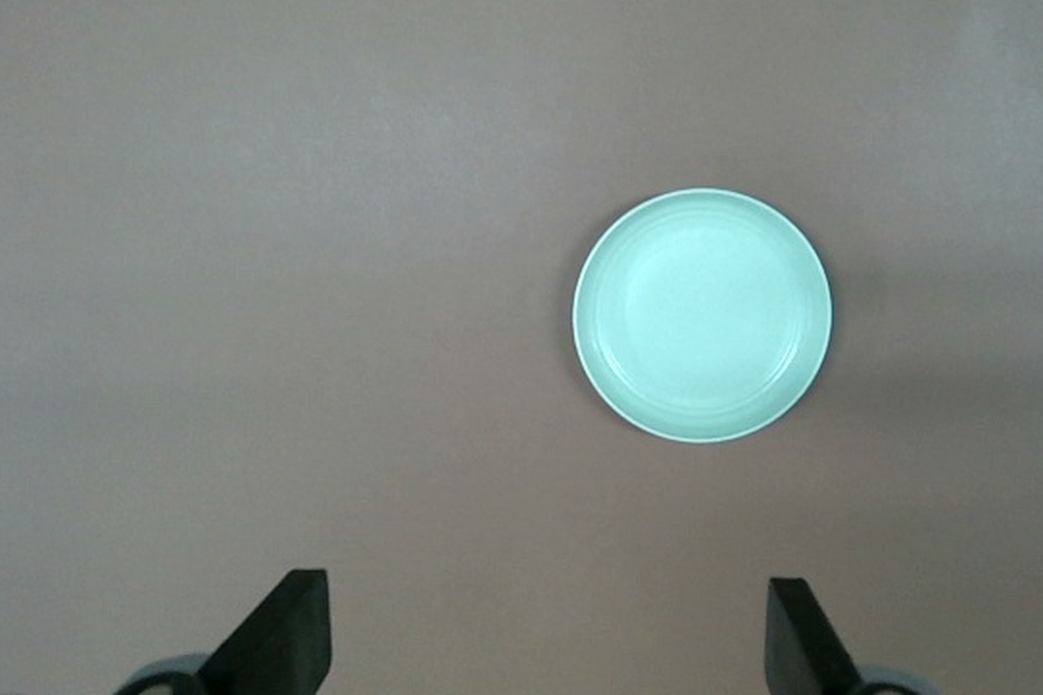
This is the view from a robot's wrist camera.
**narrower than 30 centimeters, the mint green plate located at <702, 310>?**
yes

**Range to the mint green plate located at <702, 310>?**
0.601 meters

